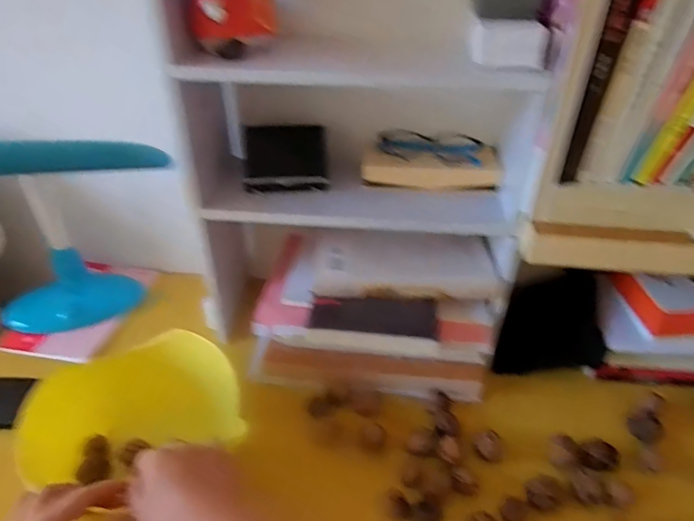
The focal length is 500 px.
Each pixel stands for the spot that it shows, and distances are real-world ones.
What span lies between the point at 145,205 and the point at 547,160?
61.2 cm

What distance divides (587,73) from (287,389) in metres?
0.47

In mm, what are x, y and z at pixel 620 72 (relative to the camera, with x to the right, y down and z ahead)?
(248, -171, 455)

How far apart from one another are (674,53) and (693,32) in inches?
0.76

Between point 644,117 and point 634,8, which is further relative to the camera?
point 644,117

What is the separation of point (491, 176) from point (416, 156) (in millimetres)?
98

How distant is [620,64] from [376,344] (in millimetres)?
365

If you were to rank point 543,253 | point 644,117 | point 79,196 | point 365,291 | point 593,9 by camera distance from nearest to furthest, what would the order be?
point 593,9 → point 644,117 → point 543,253 → point 365,291 → point 79,196

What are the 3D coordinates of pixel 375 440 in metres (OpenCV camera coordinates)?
(0.033, 0.209, 0.584)

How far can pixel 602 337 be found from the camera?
637 millimetres

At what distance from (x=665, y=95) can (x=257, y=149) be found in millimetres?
445

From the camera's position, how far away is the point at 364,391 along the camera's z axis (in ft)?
2.08

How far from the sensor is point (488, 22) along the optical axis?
51.4 cm

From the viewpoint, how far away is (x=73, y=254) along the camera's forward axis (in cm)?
78.1

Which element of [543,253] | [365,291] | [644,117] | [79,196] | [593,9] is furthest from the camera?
[79,196]

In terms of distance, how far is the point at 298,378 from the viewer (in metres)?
0.64

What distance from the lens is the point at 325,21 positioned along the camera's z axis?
69.4 cm

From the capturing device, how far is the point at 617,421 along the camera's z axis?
0.59 metres

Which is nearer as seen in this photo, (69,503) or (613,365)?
(69,503)

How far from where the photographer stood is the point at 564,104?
454 mm

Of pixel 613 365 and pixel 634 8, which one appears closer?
pixel 634 8

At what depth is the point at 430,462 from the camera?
56.5 cm

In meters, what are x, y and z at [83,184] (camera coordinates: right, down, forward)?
(-0.383, -0.110, 0.729)
